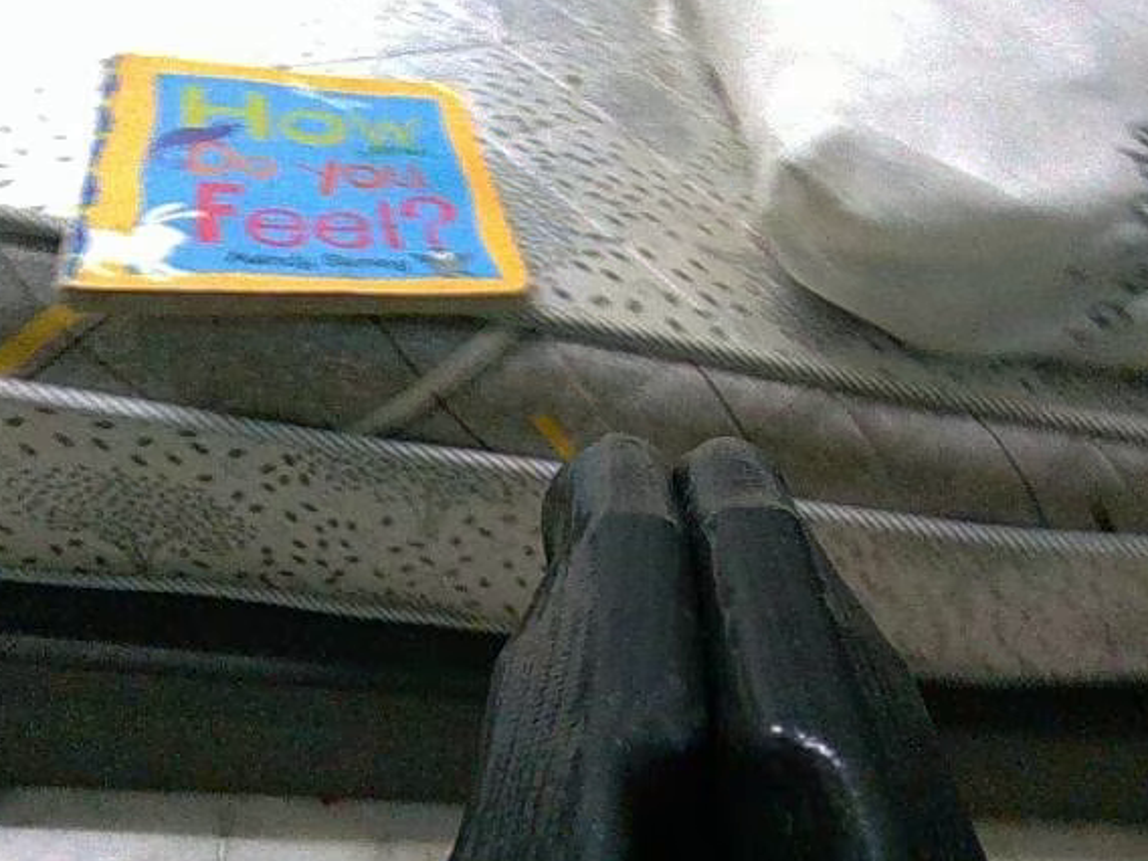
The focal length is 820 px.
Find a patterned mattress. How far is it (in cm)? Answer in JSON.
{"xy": [1033, 518], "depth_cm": 33.5}
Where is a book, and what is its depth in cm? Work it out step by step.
Location: (247, 188)
Edges: (86, 182), (496, 195)
Size in pixels = √((496 − 86)² + (195 − 182)²) = 410 px
Physical size ≈ 14.1 cm
Depth = focal length × physical size ÷ size in pixels = 820 × 14.1 ÷ 410 = 28.2 cm
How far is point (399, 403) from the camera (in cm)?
28.9
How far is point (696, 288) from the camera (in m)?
0.33
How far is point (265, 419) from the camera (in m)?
0.29
